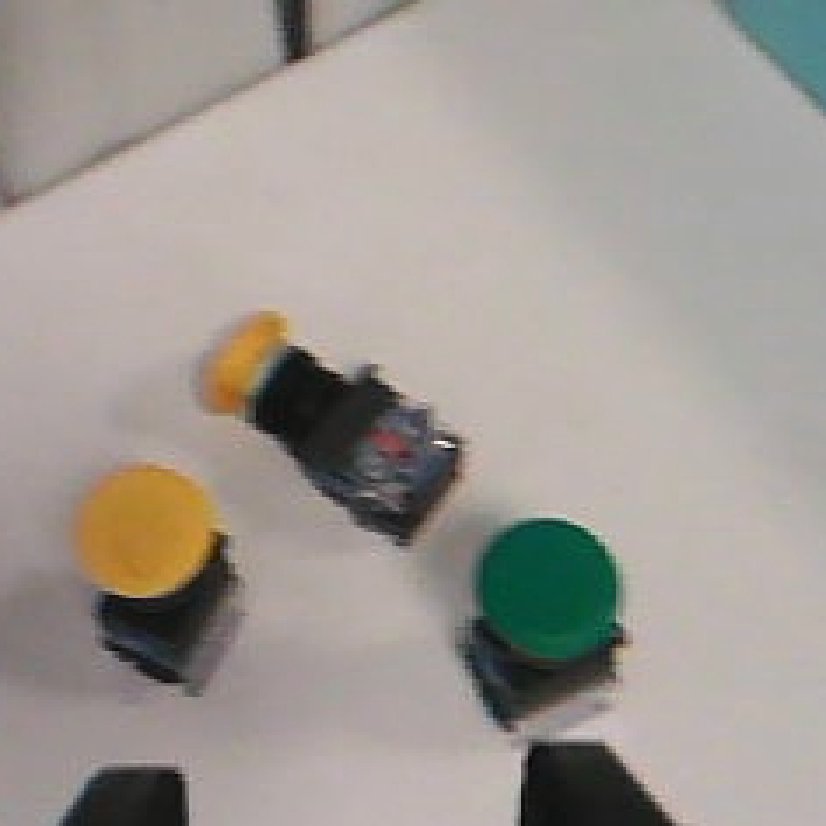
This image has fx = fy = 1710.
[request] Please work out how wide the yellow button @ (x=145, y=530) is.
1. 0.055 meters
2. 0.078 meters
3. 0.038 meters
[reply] 3
